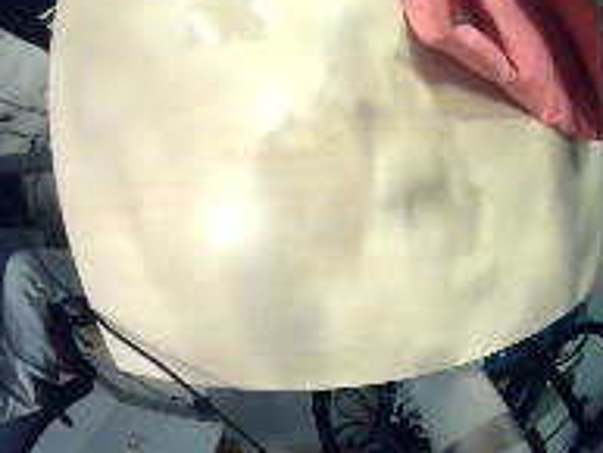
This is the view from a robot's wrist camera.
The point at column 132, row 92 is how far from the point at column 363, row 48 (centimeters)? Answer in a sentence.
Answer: The segment joining the point at column 363, row 48 and the point at column 132, row 92 has a length of 19.3 cm.
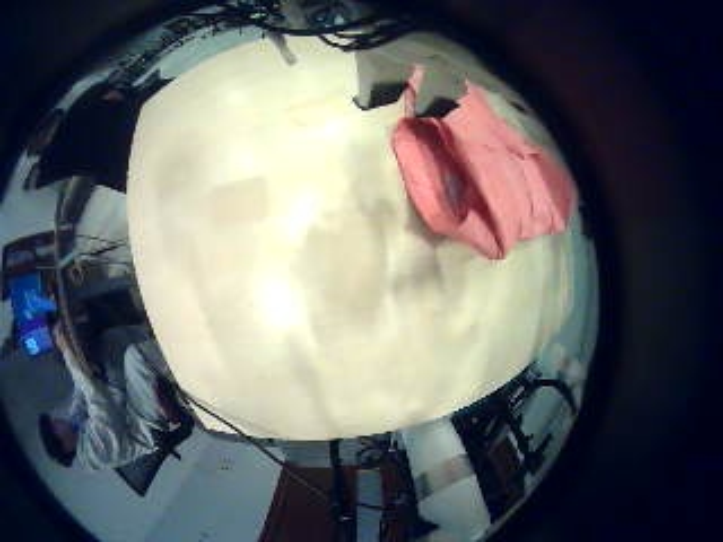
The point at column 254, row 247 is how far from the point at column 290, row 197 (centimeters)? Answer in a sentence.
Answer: The segment joining the point at column 290, row 197 and the point at column 254, row 247 has a length of 6.1 cm.
